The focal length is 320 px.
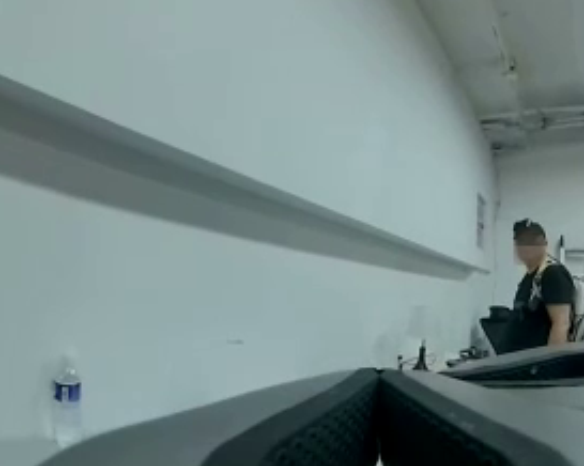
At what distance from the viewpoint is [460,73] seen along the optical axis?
2.271m

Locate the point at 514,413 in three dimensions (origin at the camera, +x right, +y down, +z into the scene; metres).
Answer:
(0.054, 0.048, 0.063)

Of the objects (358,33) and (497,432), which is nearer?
(497,432)

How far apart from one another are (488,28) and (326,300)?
2.134 meters

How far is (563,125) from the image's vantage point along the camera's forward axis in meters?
2.425

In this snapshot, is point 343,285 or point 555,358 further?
point 343,285

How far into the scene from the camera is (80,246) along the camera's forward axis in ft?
2.233

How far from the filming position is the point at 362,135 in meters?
1.217

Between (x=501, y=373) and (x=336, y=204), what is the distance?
981 millimetres

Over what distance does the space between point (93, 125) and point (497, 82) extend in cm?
288.6

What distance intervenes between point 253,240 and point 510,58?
2191mm

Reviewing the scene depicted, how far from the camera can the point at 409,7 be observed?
1.606m

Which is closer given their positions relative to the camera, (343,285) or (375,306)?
(343,285)

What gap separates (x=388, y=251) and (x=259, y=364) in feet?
3.029

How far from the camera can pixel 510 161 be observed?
10.626 ft

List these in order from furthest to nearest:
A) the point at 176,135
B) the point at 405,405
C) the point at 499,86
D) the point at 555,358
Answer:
1. the point at 499,86
2. the point at 176,135
3. the point at 555,358
4. the point at 405,405

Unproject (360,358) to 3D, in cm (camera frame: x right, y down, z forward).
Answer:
(30.8, 60.0, 146.1)

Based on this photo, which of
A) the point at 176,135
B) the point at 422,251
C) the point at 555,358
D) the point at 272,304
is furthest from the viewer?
the point at 422,251

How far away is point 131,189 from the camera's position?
759 mm

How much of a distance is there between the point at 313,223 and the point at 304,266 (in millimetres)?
165

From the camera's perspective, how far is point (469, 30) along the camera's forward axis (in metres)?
1.807

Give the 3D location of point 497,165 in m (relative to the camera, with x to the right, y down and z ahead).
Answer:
(2.452, -0.819, 3.324)

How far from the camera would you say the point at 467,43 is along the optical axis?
1931 millimetres
